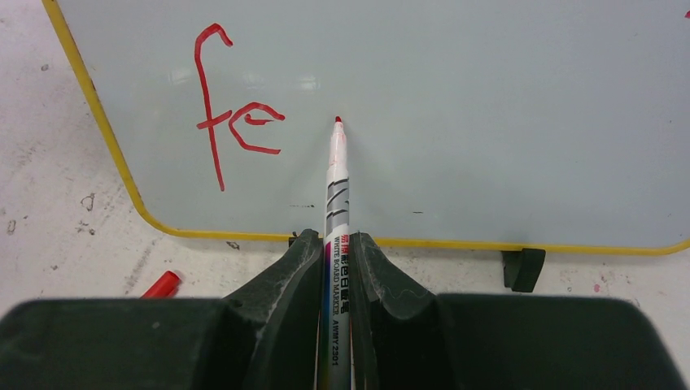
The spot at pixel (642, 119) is 4 in above the table.
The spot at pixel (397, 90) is 4 in above the table.
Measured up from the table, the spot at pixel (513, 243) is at 1 in.
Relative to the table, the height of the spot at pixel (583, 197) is 2 in.
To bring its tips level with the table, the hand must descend 4 in.
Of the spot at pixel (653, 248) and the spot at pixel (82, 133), the spot at pixel (82, 133) is lower.
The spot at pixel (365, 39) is 5 in above the table.
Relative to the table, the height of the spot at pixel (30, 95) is 0 in.
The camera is 10 in above the table.
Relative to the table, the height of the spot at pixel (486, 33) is 5 in.
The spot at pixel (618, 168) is 3 in above the table.
